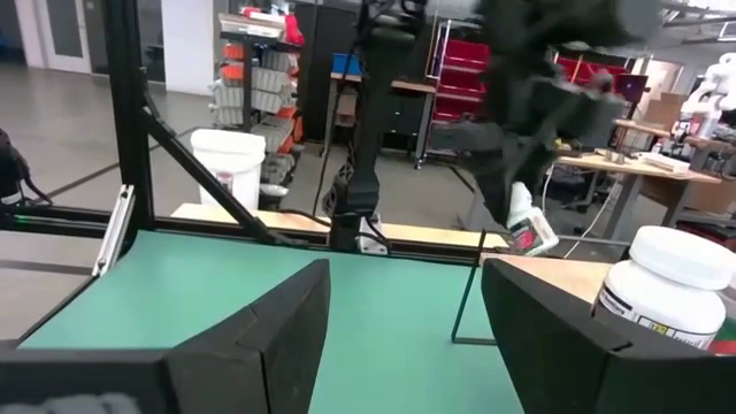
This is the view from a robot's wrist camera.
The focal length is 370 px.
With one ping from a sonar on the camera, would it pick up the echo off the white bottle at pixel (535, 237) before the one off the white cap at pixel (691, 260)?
no
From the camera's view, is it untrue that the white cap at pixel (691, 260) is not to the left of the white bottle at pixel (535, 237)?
no
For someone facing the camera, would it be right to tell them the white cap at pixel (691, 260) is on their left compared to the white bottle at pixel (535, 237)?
yes
